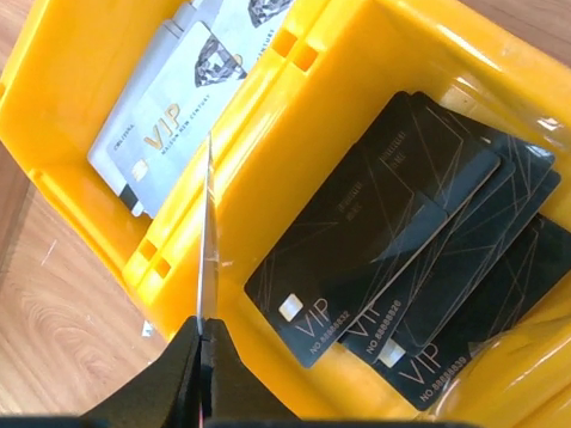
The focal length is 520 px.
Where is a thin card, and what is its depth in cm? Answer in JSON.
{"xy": [542, 255], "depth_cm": 18.7}
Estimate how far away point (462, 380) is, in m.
0.187
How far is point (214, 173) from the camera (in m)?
0.177
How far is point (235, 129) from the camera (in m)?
0.173
